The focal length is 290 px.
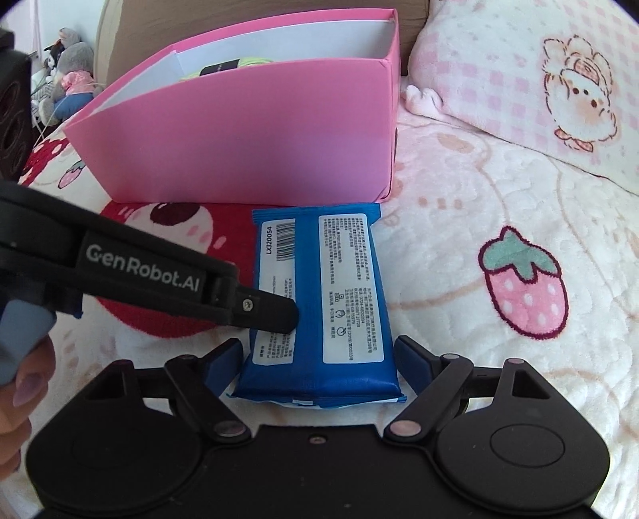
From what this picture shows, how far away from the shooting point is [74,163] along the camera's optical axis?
14.00 inches

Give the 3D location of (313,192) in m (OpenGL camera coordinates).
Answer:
(-0.002, 0.057, -0.195)

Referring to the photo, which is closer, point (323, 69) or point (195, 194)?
point (323, 69)

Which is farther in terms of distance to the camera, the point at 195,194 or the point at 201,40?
the point at 201,40

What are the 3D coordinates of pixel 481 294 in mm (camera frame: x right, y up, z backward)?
(95, -10, -152)

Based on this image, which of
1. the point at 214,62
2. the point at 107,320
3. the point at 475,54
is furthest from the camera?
the point at 214,62

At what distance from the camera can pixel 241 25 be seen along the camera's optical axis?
24.3 cm

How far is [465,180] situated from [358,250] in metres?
0.12

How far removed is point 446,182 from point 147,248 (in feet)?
0.69

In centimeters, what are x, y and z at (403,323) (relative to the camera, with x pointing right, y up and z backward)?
(4.6, -2.5, -15.1)

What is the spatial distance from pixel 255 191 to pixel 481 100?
228mm

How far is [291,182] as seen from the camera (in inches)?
7.53

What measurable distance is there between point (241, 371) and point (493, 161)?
0.25 meters

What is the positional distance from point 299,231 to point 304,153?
4.7cm

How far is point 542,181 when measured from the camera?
193mm

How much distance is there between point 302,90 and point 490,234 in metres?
0.15

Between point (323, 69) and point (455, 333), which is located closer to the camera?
point (323, 69)

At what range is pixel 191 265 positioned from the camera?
0.254 ft

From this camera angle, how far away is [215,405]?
0.07 metres

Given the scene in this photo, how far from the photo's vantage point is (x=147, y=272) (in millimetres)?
67

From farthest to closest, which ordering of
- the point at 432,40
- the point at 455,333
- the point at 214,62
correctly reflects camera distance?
the point at 214,62 > the point at 432,40 > the point at 455,333

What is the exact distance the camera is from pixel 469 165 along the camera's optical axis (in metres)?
0.21

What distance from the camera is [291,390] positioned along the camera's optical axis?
0.13 meters
